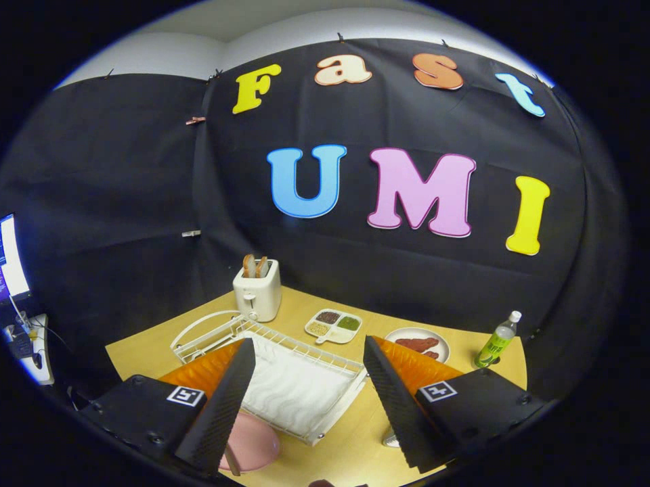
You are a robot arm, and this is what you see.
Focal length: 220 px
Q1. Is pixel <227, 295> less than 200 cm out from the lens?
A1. yep

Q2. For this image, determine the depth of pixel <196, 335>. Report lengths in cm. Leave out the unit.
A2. 52.9

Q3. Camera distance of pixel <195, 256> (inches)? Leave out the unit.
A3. 40.5

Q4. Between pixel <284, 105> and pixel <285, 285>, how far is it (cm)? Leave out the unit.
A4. 90.2

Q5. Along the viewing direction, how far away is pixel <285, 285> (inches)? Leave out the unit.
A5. 38.0

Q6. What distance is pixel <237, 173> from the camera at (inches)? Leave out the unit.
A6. 35.7

